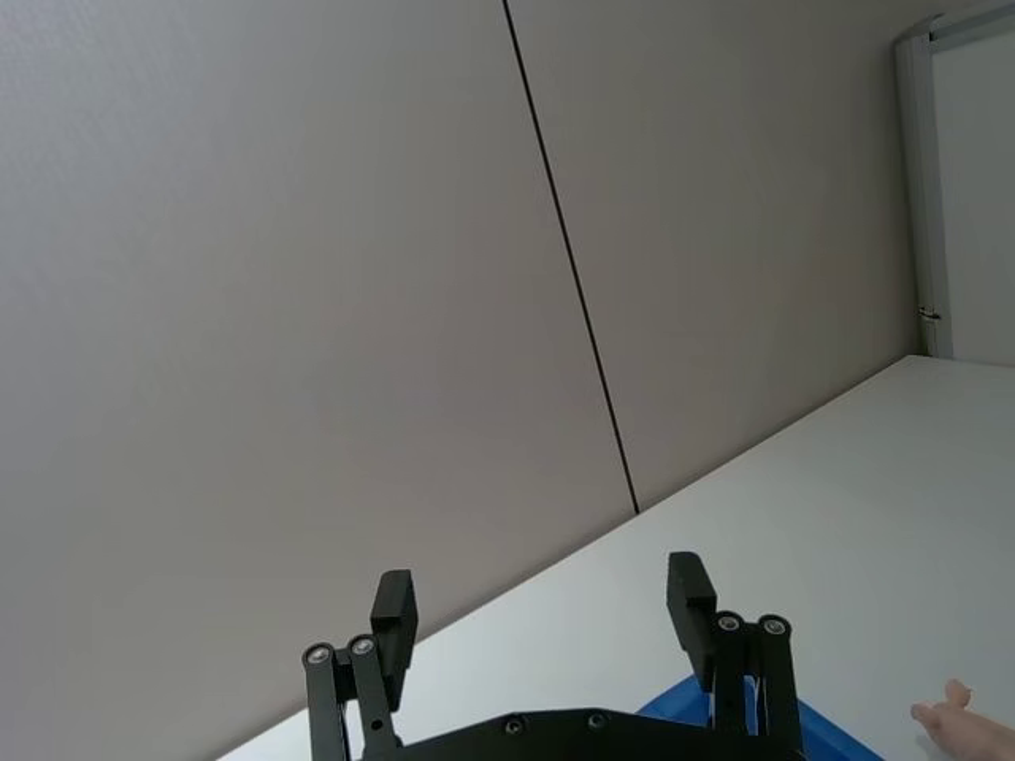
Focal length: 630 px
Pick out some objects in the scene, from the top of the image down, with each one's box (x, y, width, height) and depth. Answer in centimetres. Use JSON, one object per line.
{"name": "whiteboard", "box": [896, 3, 119, 363], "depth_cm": 61.9}
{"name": "blue plastic bin", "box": [639, 677, 243, 84], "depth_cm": 27.4}

